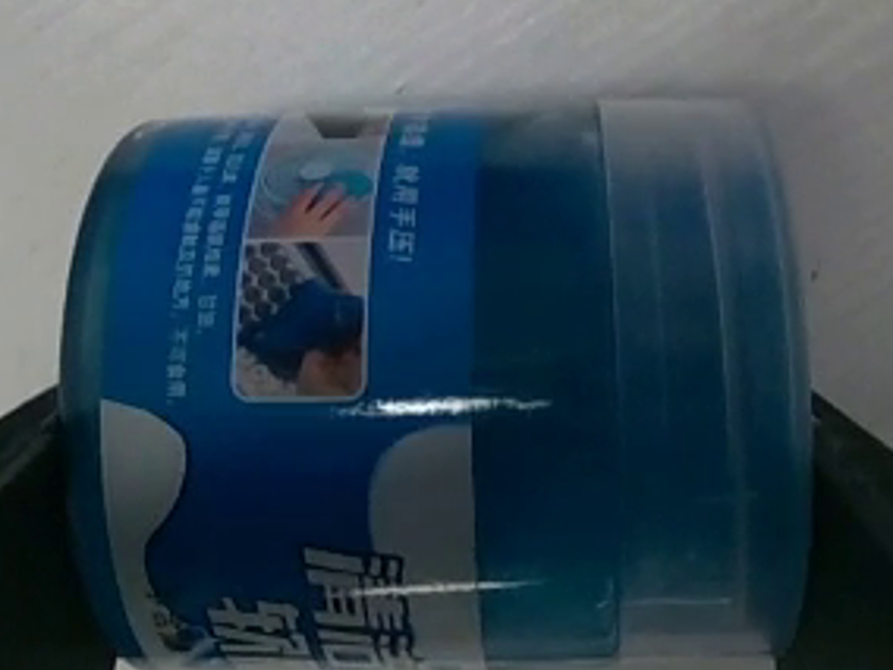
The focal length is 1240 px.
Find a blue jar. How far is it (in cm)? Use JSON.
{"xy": [432, 385], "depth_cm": 11.5}
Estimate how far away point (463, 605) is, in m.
0.119
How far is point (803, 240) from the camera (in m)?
0.172
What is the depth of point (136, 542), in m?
0.117
